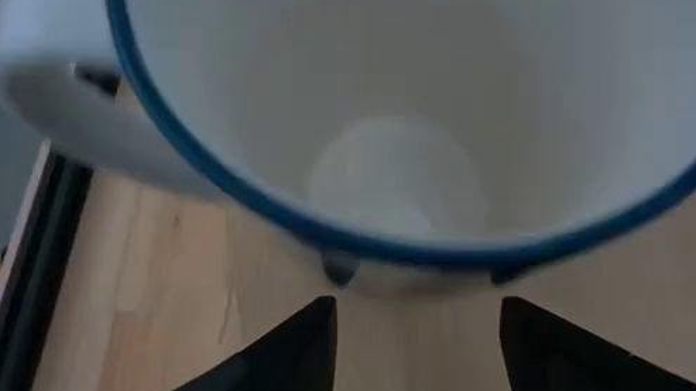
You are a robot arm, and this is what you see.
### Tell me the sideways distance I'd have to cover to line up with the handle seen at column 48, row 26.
Left by 6.3 cm

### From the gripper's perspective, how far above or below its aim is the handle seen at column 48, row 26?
Up by 6.3 cm

